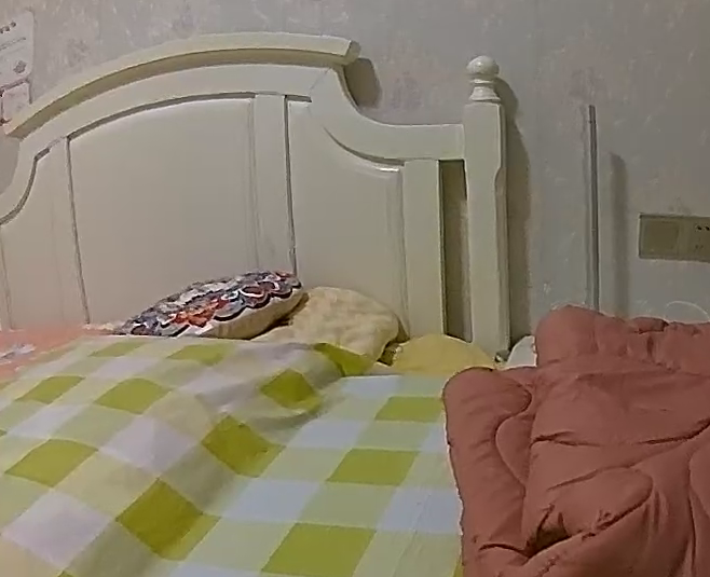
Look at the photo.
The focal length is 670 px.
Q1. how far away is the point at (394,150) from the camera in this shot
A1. That's 131.6 cm.

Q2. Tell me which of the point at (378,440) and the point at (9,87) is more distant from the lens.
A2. The more distant is the point at (9,87).

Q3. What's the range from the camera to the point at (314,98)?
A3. About 135.4 cm.

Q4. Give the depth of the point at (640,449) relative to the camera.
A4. 22.4 cm.

